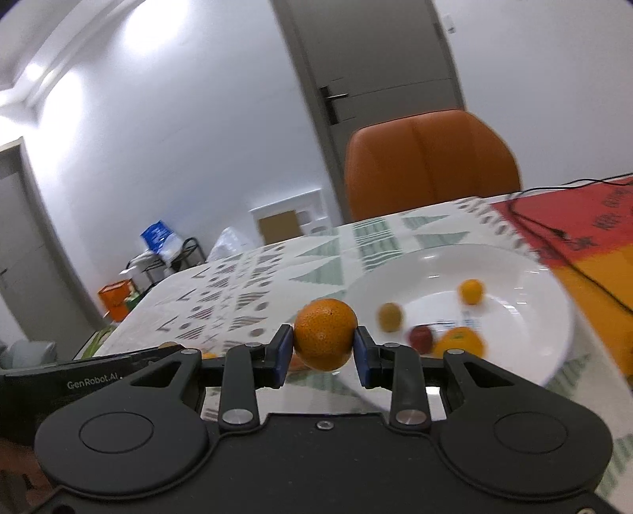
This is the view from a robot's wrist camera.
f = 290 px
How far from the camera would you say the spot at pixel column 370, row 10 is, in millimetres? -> ~1190 mm
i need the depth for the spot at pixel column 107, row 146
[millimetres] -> ~1620 mm
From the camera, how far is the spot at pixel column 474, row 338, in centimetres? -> ~18.9 cm
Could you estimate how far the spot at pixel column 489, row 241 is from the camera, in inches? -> ~13.2 in
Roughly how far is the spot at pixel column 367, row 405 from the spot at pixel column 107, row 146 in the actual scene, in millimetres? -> ~2370 mm
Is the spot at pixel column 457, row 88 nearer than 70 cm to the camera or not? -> no
